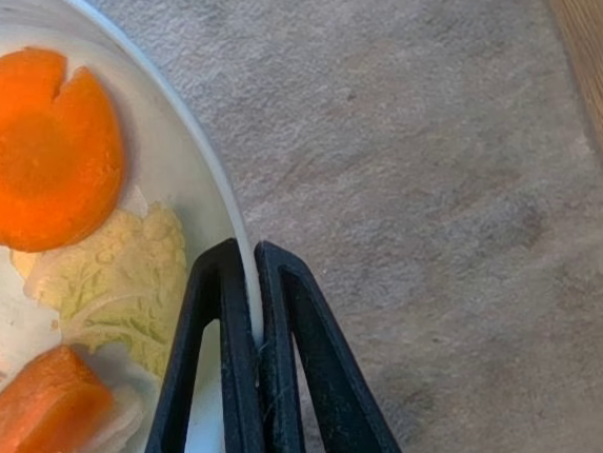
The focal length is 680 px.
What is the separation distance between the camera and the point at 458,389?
0.80 meters

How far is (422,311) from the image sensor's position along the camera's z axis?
31.25 inches

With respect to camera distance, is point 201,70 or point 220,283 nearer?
point 220,283

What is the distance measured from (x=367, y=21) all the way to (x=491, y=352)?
0.39 meters

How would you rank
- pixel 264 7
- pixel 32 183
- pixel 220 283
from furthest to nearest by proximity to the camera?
pixel 264 7 > pixel 32 183 > pixel 220 283

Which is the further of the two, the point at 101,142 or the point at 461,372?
the point at 461,372

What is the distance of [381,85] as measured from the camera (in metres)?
0.78

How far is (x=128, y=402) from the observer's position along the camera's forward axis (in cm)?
14.2

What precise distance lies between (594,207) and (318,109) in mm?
316

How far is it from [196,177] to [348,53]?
2.164ft

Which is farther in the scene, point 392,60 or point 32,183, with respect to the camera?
point 392,60

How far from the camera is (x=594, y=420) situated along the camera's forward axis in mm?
807

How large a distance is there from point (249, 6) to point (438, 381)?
1.552 ft

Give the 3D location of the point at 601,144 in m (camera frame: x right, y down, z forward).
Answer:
(0.314, -0.084, 0.787)

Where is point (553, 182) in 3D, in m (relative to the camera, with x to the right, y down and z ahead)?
(0.267, -0.045, 0.787)

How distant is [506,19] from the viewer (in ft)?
2.54

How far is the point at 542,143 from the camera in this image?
0.78 meters

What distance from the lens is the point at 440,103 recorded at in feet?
2.55

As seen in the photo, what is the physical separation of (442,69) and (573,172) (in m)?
0.18

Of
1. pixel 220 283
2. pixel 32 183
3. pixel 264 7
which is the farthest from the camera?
pixel 264 7

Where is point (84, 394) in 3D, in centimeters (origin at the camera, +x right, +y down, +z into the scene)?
(-4.5, 3.5, 13.3)

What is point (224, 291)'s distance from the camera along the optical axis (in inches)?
4.35

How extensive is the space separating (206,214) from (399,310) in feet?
2.21
